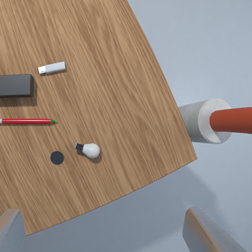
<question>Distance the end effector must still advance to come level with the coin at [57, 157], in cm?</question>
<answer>29.1 centimeters</answer>
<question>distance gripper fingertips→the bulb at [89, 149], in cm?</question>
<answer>28.6 centimeters</answer>
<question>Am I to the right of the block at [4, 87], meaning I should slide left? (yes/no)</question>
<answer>Yes</answer>
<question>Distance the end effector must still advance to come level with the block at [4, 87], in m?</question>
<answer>0.285 meters</answer>
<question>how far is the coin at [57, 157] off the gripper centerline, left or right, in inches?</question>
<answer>Left by 3.1 inches</answer>
